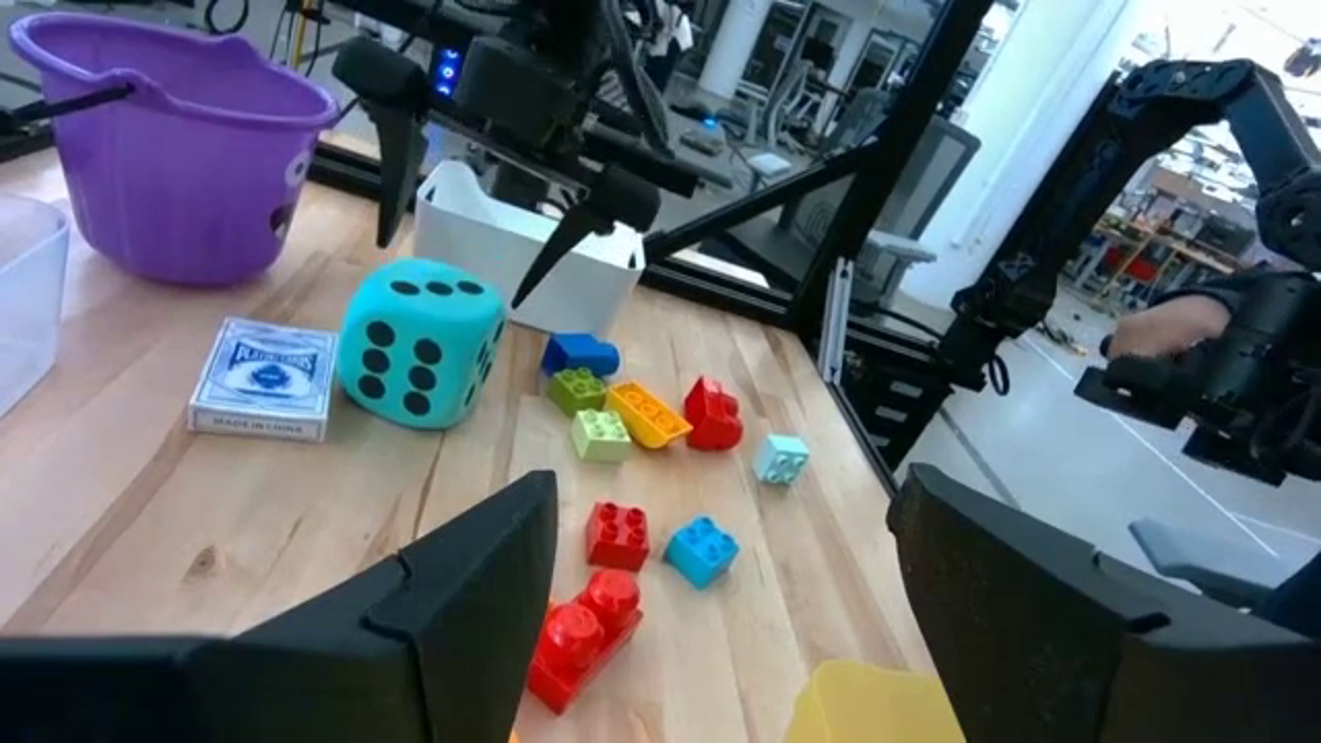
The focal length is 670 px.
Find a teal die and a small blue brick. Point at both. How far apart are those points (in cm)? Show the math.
Teal die: at (424, 318), depth: about 38.3 cm
Small blue brick: at (704, 547), depth: about 39.8 cm
Difference in the image plane: about 21.1 cm
Depth difference = 39.8 - 38.3 = 1.5 cm
Distance = sqrt(difference in the image plane^2 + depth difference^2) = sqrt(21.1^2 + 1.5^2) = 21.2 cm
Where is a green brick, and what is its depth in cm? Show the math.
Location: (599, 432)
Edges: (572, 436), (628, 436)
Size in pixels = 628 - 572 = 56 px
True size: about 3.9 cm
Depth = focal length * true size / size in pixels = 670 * 3.9 / 56 = 46.7 cm
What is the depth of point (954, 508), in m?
0.087
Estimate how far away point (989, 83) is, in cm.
325.3
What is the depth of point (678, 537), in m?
0.401
